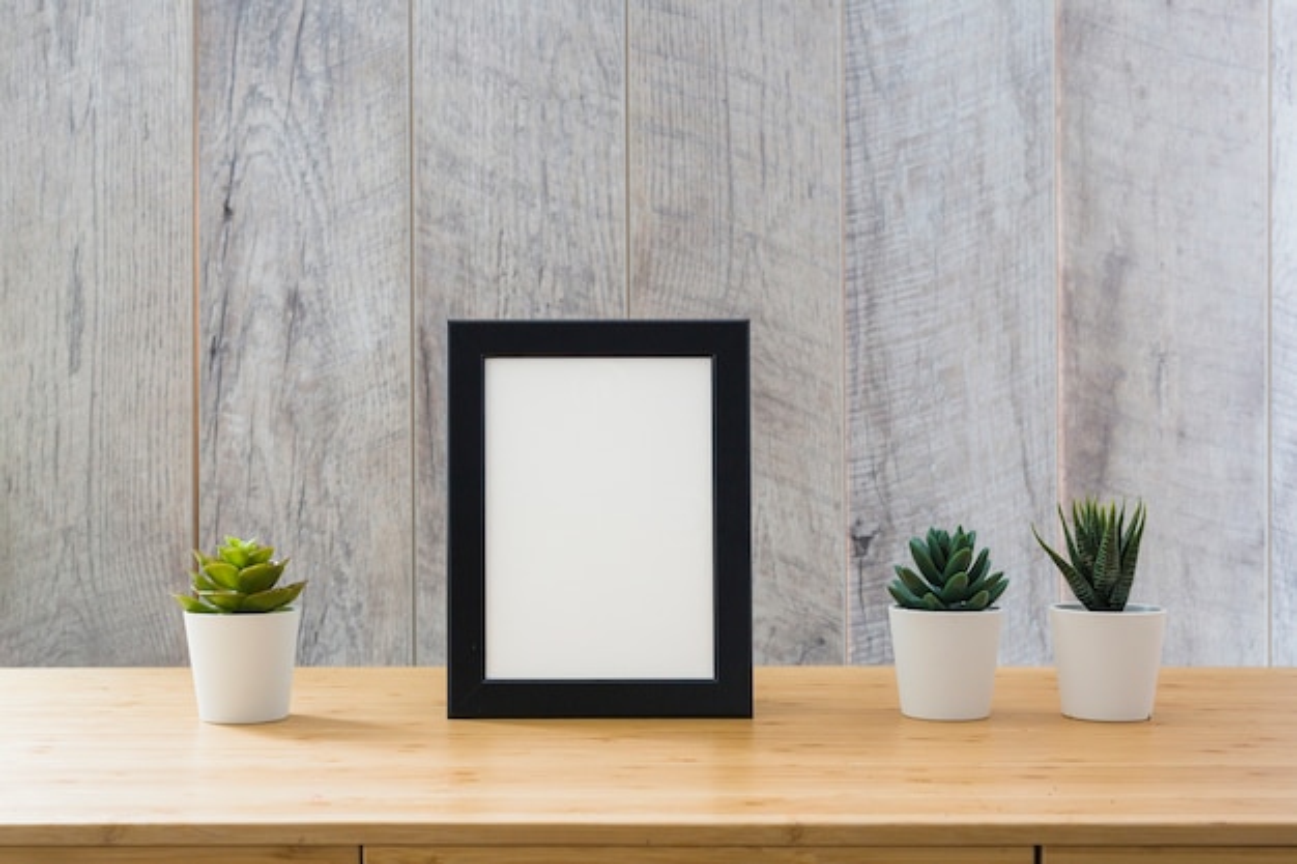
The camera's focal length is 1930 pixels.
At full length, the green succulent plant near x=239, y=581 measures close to 7.2 centimeters.
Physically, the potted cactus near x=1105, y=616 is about 12.3 centimeters in length.
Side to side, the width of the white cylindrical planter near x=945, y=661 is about 6.2 centimeters.
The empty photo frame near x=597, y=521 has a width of 16.7 centimeters.
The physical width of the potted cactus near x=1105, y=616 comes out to 6.3 centimeters.
